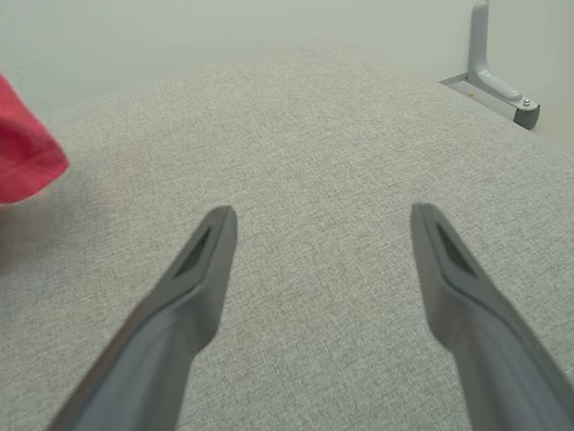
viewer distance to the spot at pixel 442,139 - 318 mm.
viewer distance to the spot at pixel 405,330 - 214 mm.
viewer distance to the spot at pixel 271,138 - 343 mm.
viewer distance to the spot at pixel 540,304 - 217 mm.
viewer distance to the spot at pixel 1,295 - 254 mm.
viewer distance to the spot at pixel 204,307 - 86 mm.
